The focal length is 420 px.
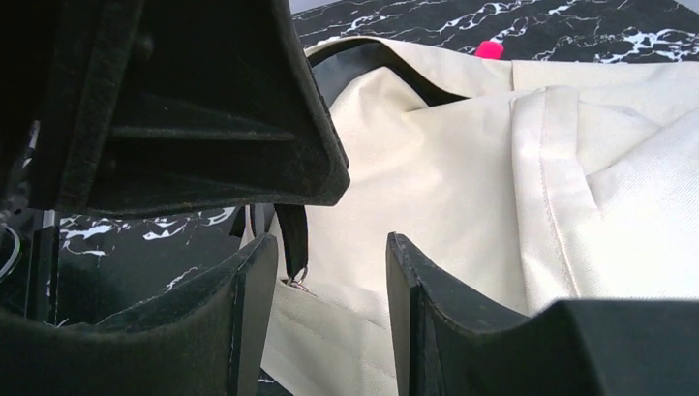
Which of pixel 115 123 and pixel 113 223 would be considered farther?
pixel 113 223

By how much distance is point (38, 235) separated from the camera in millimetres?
359

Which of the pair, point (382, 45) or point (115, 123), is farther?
point (382, 45)

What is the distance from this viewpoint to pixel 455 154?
315 millimetres

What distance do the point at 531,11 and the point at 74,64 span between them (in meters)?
0.546

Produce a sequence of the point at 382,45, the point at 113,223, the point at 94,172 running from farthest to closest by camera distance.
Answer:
the point at 113,223 → the point at 382,45 → the point at 94,172

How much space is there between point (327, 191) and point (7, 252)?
337mm

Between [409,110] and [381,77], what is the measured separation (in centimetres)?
4.2

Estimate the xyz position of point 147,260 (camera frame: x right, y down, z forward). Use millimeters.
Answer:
(-161, 50, 334)

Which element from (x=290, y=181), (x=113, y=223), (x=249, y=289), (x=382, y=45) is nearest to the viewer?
(x=249, y=289)

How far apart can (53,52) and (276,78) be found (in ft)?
0.149

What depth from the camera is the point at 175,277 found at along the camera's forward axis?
0.322 metres

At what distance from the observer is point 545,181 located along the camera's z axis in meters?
0.231

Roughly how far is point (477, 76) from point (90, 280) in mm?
367

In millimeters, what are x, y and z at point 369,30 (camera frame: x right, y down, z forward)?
(24, -202, 502)

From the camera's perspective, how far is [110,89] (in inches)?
2.83

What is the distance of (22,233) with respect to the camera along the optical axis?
36.1 centimetres

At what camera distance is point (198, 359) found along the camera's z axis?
6.9 cm

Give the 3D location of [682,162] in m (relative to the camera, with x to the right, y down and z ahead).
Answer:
(0.187, -0.020, 0.233)

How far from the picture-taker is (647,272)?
0.637 feet

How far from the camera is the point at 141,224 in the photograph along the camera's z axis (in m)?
0.357

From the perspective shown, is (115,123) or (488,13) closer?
(115,123)

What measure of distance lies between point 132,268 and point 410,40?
37.3 cm
